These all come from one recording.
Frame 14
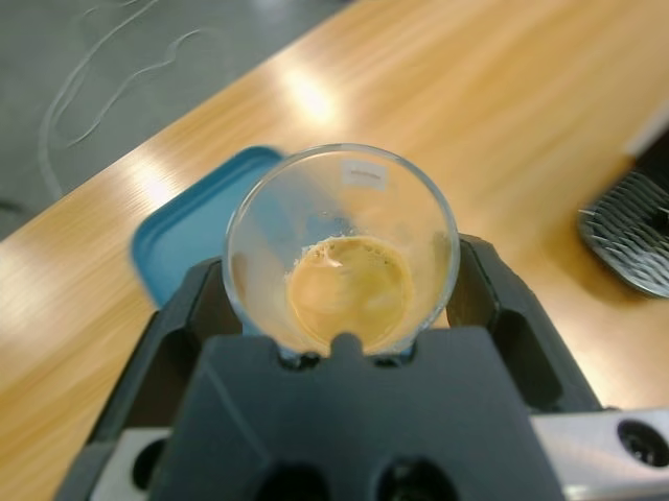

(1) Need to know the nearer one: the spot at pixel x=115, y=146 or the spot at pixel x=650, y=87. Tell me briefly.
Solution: Looks like the spot at pixel x=650, y=87.
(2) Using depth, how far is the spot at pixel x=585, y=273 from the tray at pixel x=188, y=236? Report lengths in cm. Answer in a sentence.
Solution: That's roughly 32.5 cm.
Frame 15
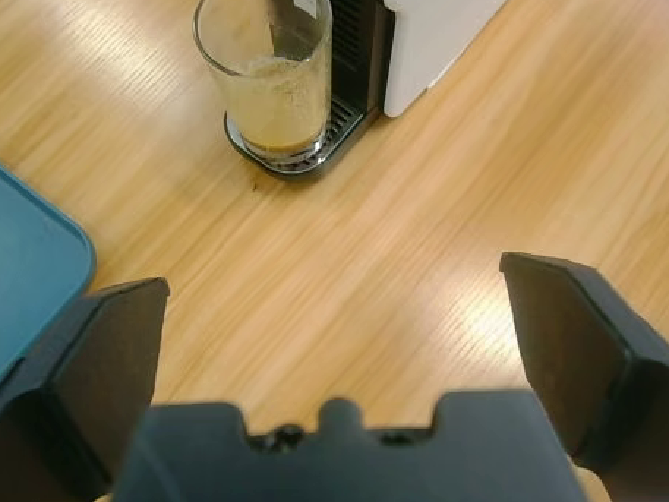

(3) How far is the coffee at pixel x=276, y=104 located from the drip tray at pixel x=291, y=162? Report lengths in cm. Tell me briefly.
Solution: Around 6.0 cm.
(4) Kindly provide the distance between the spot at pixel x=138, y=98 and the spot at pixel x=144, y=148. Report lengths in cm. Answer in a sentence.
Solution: They're about 4.5 cm apart.
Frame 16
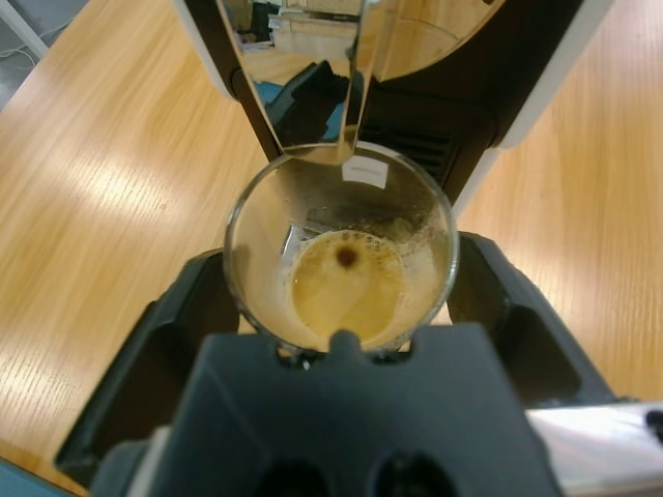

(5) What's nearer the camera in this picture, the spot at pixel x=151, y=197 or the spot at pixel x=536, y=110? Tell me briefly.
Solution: the spot at pixel x=536, y=110
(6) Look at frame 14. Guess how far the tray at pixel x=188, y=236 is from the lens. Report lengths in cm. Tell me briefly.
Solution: Estimated at 28.1 cm.
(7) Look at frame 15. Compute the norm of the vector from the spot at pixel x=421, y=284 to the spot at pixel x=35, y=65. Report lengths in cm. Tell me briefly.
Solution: ~35.5 cm
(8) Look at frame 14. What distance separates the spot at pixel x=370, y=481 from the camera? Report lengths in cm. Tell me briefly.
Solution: Roughly 4.0 cm from the viewpoint.
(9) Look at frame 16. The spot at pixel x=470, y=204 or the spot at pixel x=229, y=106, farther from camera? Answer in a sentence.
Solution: The spot at pixel x=229, y=106 is deeper.
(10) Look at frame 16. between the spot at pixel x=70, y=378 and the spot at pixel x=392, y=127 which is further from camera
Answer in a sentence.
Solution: The spot at pixel x=70, y=378 is further away.
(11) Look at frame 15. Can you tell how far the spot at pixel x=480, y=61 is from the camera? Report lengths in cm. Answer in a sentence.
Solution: The camera is 36.9 cm from the spot at pixel x=480, y=61.
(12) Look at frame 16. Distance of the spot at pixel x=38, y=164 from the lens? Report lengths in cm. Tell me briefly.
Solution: Roughly 25.0 cm.
